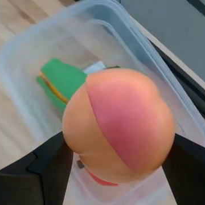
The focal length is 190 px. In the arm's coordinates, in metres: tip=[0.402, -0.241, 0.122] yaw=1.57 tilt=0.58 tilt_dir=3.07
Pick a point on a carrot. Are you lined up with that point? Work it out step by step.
Carrot: pixel (61, 83)
Where the gripper would land: (118, 135)
Error right in the image ~ -0.048 m
Error up in the image ~ 0.057 m
Image right, in the arm's axes = (cos(yaw), sin(yaw)) = (cos(1.57), sin(1.57)) = (0.001, 1.000)
Image up, in the arm's axes = (-sin(yaw), cos(yaw)) = (-1.000, 0.001)
Move = error right * image right + error up * image up = -0.048 * (0.001, 1.000) + 0.057 * (-1.000, 0.001) = (-0.057, -0.048) m
Target = tip + move = (0.402, -0.241) + (-0.057, -0.048) = (0.345, -0.289) m
Length of the move = sqrt((-0.057)**2 + (-0.048)**2) = 0.075 m
Lined up (within 0.02 m)? 0.075 >= 0.02, so no
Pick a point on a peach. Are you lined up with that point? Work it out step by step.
Peach: pixel (118, 123)
Where the gripper would land: (118, 135)
Error right in the image ~ -0.005 m
Error up in the image ~ 0.003 m
Image right, in the arm's axes = (cos(yaw), sin(yaw)) = (cos(1.57), sin(1.57)) = (0.001, 1.000)
Image up, in the arm's axes = (-sin(yaw), cos(yaw)) = (-1.000, 0.001)
Move = error right * image right + error up * image up = -0.005 * (0.001, 1.000) + 0.003 * (-1.000, 0.001) = (-0.003, -0.005) m
Target = tip + move = (0.402, -0.241) + (-0.003, -0.005) = (0.399, -0.246) m
Length of the move = sqrt((-0.003)**2 + (-0.005)**2) = 0.006 m
Lined up (within 0.02 m)? 0.006 < 0.02, so yes
